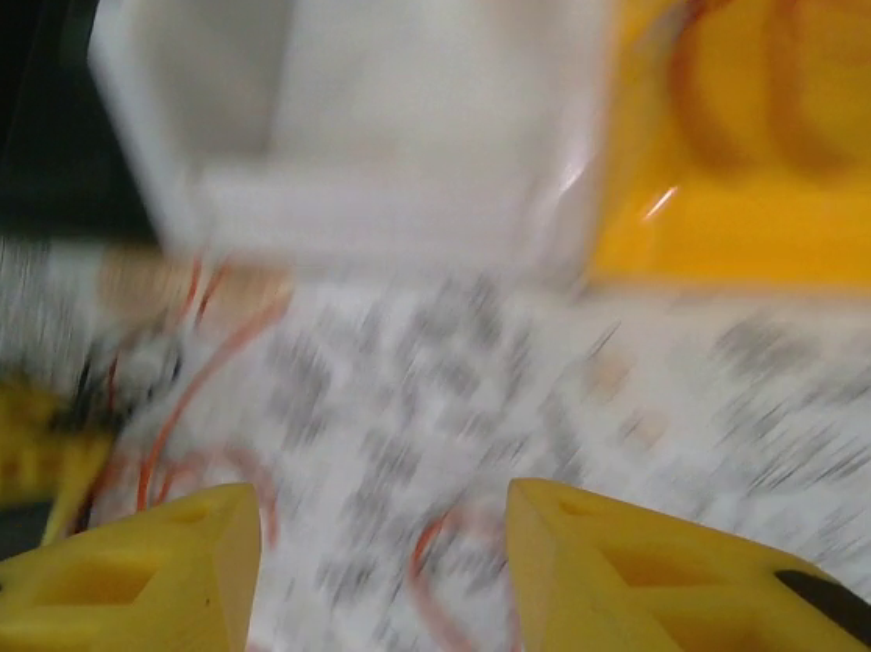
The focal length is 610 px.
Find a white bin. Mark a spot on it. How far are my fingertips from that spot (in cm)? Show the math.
Where the fingertips would meet: pixel (383, 509), depth ≈ 9.3 cm
White bin: pixel (337, 81), depth ≈ 21.5 cm
Ahead = object depth − fingertip depth = 21.5 − 9.3 = 12.2 cm
Right of the fingertips ≈ -1.5 cm
Down from the fingertips ≈ -10.4 cm
Distance = √(ahead² + right² + down²) = √(12.2² + (-1.5)² + (-10.4)²) = 16.1 cm
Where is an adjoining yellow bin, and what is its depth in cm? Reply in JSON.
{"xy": [740, 133], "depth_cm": 17.3}
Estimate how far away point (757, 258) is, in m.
0.136
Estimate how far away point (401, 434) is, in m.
0.185
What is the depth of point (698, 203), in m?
0.132
